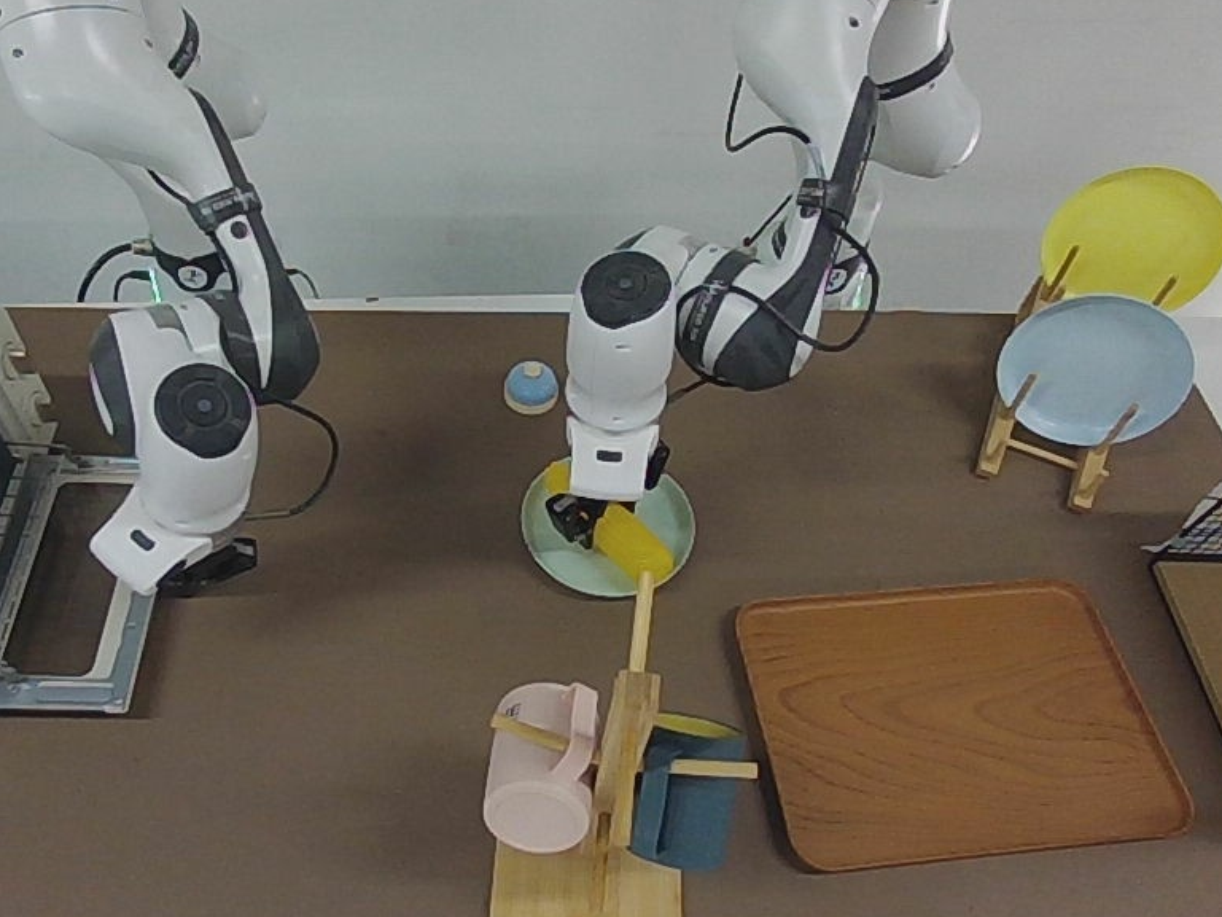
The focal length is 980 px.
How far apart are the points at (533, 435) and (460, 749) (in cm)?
38.8
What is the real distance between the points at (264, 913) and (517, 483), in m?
0.500
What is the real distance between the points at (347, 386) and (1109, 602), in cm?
86.5
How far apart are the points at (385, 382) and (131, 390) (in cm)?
46.6
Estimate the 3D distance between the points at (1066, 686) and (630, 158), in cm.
121.4
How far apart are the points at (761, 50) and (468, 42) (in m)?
0.954
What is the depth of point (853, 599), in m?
0.997
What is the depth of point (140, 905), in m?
0.825
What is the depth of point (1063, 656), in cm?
96.9
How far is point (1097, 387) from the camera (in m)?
1.072
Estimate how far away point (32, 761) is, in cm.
89.7
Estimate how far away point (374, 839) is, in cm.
86.0
